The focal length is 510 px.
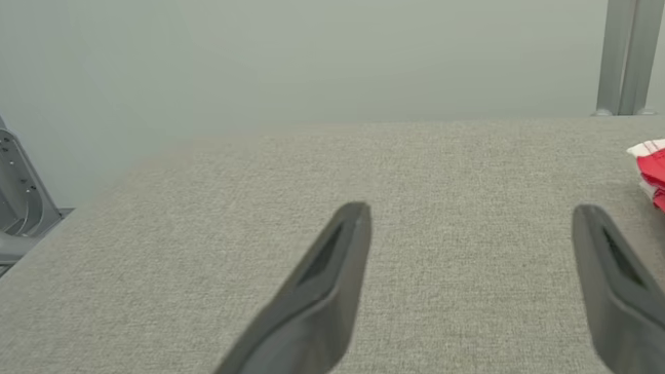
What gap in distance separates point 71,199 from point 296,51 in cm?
53.1

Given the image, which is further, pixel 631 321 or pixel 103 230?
pixel 103 230

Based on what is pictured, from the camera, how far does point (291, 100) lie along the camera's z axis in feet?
2.67

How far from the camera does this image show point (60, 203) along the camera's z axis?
3.401 ft

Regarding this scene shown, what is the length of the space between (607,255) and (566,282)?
0.635 ft

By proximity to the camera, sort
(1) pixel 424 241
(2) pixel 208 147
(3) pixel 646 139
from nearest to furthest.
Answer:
(1) pixel 424 241
(3) pixel 646 139
(2) pixel 208 147

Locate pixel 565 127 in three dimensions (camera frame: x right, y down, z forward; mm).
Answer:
(202, -53, 409)

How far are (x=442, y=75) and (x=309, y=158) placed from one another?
1.239 ft

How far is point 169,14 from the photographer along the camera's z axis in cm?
78.2

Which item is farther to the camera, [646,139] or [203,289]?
[646,139]

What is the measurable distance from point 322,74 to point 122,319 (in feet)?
1.76

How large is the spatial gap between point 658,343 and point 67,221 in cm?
46.2

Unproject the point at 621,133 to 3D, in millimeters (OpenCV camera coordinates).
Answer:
(241, -47, 382)

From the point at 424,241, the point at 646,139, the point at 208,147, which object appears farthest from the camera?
the point at 208,147

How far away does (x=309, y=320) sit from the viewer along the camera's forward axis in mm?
77

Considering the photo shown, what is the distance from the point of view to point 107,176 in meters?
0.97

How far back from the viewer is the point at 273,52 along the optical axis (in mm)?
777

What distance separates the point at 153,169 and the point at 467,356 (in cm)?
34.4

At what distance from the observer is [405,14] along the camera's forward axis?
2.290 ft

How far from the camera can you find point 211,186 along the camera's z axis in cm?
42.2

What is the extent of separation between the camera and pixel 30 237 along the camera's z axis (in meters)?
1.02

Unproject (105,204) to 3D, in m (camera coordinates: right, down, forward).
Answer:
(-0.174, 0.014, 0.444)
